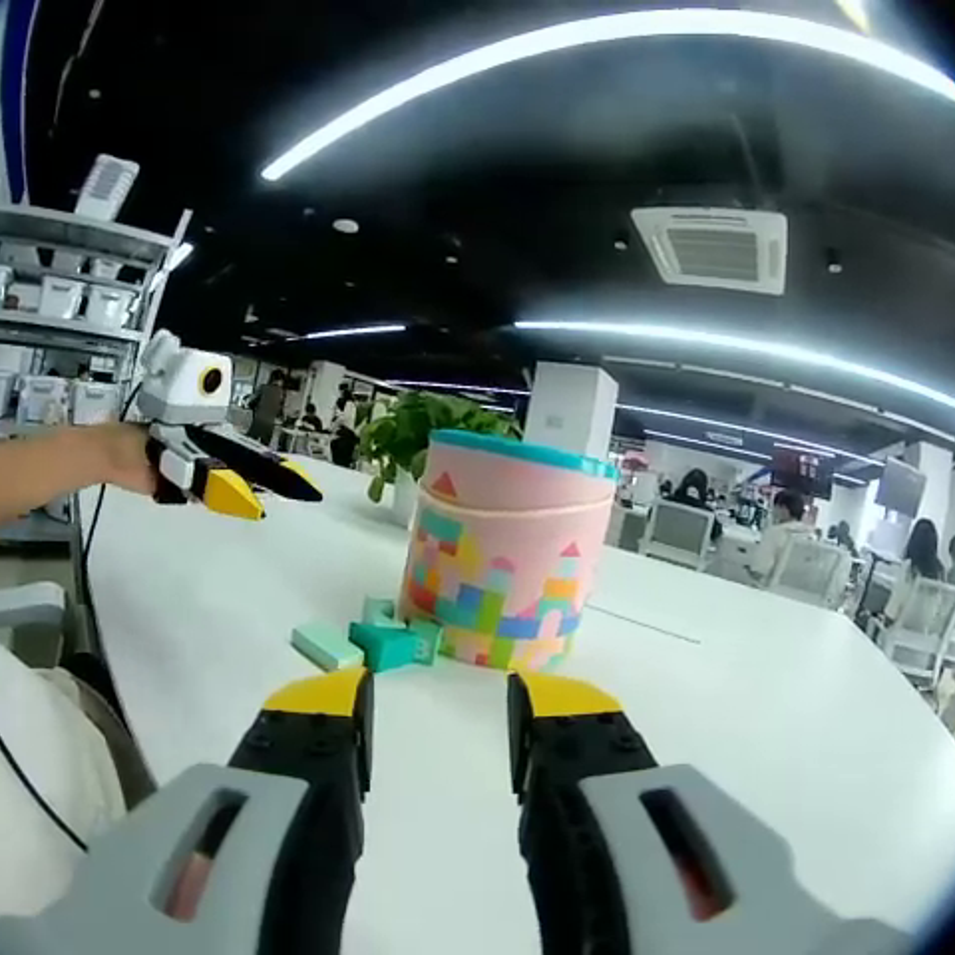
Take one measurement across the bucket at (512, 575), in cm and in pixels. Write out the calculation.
Actual span ≈ 18.1 cm
Edge pixels: (410, 533), (595, 573)
Span in the image = √((595 - 410)² + (573 - 533)²) = 189 px
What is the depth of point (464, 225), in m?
2.787
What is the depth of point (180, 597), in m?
0.349
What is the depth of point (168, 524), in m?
0.553
